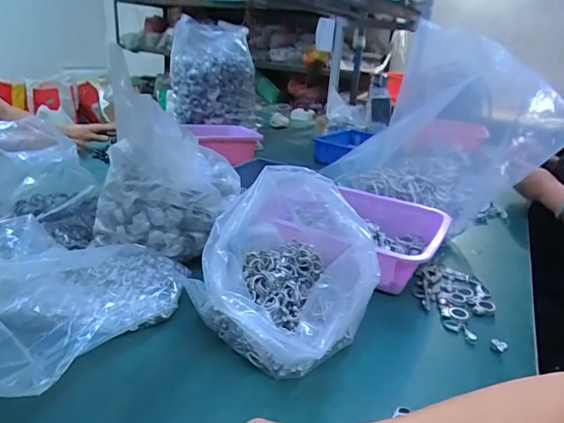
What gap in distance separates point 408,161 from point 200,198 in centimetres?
69.0

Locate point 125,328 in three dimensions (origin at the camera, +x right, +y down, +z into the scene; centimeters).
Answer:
(-18.5, 13.8, 48.9)

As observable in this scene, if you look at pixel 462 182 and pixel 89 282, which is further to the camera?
pixel 462 182

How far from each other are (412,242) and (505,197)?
1.263 feet

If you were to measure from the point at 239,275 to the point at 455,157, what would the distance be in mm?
914

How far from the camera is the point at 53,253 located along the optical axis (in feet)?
1.71

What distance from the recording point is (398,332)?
52.6 centimetres

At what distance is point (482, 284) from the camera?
627mm

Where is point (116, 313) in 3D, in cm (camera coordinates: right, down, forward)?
(-19.5, 12.0, 48.7)

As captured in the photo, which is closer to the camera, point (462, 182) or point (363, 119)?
point (462, 182)

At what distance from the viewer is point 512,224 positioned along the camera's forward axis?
862 mm

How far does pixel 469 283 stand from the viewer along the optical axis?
631mm

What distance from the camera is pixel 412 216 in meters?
0.72

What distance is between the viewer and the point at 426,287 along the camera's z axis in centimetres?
62.0

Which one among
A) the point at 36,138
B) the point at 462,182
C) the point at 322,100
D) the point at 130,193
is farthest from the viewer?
the point at 322,100

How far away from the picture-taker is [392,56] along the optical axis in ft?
5.44

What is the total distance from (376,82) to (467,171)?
0.37 meters

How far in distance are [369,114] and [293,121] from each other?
439 mm

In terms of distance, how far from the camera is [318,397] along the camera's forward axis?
1.384 feet

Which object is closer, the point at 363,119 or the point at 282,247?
the point at 282,247

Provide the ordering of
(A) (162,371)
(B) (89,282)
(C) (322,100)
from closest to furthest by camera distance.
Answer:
(A) (162,371) < (B) (89,282) < (C) (322,100)

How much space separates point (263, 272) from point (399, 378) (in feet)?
0.64

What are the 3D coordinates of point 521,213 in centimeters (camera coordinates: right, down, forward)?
(53.4, 0.4, 92.4)
